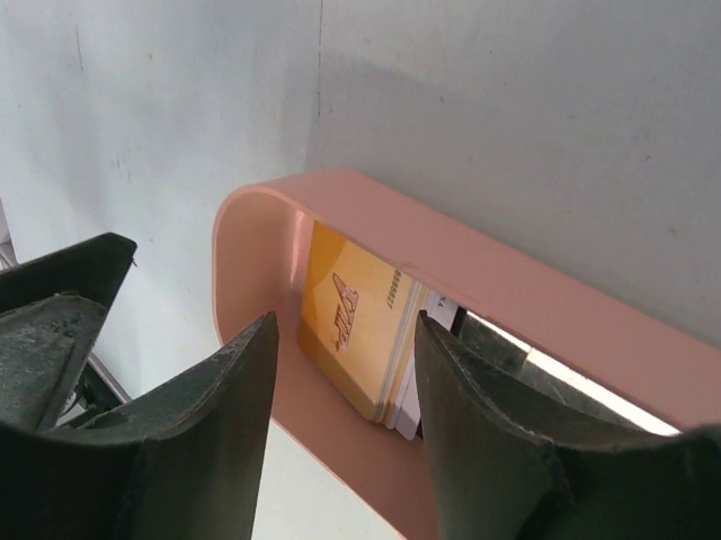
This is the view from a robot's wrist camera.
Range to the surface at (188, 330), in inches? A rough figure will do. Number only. 13
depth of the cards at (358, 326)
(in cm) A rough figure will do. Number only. 19
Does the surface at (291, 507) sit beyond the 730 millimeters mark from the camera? no
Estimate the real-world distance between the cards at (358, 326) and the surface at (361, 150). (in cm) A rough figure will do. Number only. 7
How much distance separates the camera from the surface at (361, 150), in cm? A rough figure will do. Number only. 18
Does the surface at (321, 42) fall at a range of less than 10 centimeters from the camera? no
